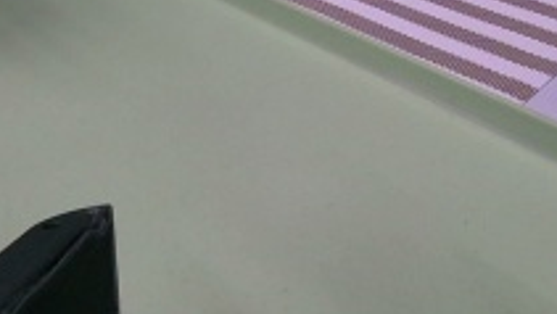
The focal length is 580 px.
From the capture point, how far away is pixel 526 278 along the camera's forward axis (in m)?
0.166

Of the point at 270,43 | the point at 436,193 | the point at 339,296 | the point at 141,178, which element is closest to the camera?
the point at 339,296

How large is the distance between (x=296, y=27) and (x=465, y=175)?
119mm

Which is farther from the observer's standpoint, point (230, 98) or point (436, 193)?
point (230, 98)

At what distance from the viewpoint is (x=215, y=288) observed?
0.176m

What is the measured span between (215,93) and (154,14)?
8.6cm

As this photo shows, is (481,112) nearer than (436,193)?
No

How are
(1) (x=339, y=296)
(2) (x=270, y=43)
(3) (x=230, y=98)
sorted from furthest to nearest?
1. (2) (x=270, y=43)
2. (3) (x=230, y=98)
3. (1) (x=339, y=296)

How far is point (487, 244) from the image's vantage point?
177mm

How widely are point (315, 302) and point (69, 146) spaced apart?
12.7 centimetres

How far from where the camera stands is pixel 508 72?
0.816ft

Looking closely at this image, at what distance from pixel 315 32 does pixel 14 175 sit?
143mm

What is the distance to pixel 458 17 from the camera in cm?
28.7

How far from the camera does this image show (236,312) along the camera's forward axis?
0.553 ft

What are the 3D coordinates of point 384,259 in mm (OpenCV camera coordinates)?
(33, 32, 177)

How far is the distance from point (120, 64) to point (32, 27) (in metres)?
0.071

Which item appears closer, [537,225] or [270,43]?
[537,225]

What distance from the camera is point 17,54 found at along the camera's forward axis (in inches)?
11.67

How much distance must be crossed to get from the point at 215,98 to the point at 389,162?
8.4 centimetres

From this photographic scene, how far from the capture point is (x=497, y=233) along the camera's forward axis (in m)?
0.180

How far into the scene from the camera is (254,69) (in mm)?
263

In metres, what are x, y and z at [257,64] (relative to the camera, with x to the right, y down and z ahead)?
(-0.009, -0.042, 0.266)

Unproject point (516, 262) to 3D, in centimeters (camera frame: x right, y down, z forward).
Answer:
(7.2, 3.2, 17.0)
